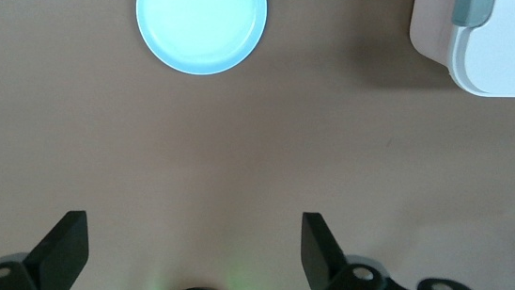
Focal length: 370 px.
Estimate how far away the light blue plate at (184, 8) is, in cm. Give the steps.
Real size ≈ 18.5 cm
Edge pixels: (136, 8), (266, 8)
Size in the image = 266 − 136 = 130 px
Distance = focal length × real size / size in the image = 370 × 18.5 / 130 = 52.7 cm
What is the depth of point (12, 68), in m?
0.55
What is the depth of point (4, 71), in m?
0.55
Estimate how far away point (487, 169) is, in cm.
66.2
